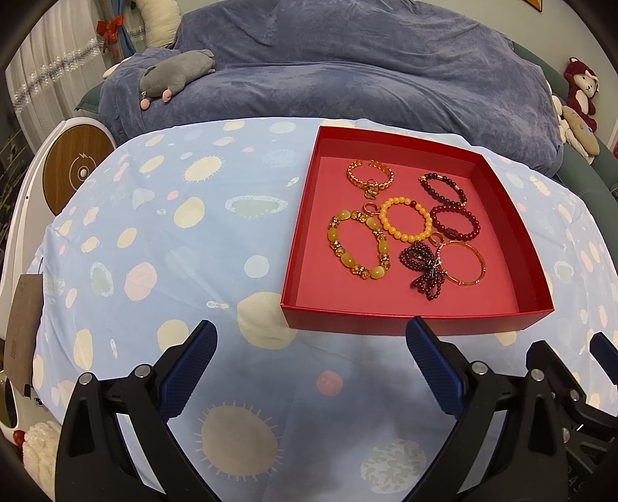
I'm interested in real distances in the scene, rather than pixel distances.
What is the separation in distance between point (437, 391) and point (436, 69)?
1.278 m

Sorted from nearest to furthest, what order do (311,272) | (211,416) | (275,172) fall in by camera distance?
(211,416)
(311,272)
(275,172)

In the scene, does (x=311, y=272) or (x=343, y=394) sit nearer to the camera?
(x=343, y=394)

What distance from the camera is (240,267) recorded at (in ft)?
0.700

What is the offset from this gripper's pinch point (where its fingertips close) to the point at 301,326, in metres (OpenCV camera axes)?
(-0.006, 0.022, 0.041)

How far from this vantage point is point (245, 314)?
0.187 m

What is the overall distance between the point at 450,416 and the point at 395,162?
305 mm

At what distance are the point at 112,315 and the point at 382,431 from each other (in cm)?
27.1

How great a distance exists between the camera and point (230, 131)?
14.90 inches

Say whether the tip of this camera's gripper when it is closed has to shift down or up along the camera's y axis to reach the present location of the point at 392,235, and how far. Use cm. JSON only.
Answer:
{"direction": "up", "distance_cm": 5.0}

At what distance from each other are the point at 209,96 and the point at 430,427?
104.9cm

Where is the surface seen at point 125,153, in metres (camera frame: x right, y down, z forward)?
(-0.418, -0.222, 0.385)

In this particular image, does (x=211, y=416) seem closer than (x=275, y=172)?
Yes

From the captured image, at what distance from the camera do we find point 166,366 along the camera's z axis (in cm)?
6.7

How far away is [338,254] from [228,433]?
17.9 cm

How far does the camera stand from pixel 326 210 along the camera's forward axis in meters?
0.251

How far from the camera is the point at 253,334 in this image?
17.7cm

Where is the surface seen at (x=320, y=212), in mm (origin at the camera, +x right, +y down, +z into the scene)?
(12, -41, 249)

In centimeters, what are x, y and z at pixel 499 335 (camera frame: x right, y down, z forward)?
(18.0, 8.1, 16.1)

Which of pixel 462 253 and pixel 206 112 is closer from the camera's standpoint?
pixel 462 253

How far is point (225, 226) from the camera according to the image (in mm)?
242

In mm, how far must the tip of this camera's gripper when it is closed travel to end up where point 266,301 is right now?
73

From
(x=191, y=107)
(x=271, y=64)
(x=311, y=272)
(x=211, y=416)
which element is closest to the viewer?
(x=211, y=416)

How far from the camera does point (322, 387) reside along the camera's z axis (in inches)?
6.03

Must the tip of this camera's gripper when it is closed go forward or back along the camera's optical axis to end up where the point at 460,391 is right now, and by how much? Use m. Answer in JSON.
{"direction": "back", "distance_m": 0.077}

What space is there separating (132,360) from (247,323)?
122 millimetres

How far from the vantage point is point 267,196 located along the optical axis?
10.56 inches
